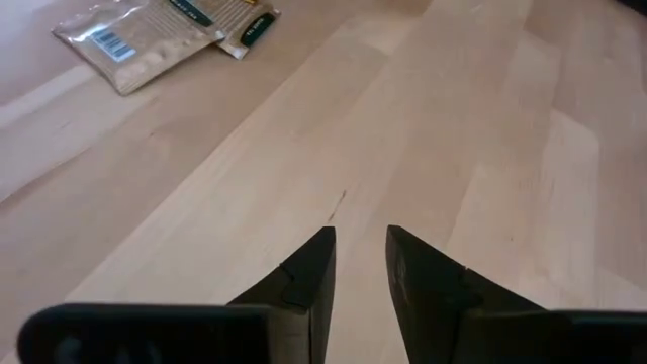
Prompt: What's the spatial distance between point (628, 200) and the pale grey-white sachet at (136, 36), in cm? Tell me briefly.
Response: Close to 36.5 centimeters.

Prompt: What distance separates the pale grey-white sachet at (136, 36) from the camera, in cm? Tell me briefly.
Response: Around 19.3 centimeters.

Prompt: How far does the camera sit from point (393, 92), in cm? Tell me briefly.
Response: Roughly 24.0 centimeters.

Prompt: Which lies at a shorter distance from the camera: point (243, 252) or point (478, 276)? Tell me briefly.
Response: Should be point (478, 276).

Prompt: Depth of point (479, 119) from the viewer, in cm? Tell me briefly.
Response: Approximately 25.0 centimeters.

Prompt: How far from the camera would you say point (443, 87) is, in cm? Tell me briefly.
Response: Point (443, 87) sits about 25.8 centimeters away.

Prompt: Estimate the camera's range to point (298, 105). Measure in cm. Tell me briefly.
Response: About 21.1 centimeters from the camera.

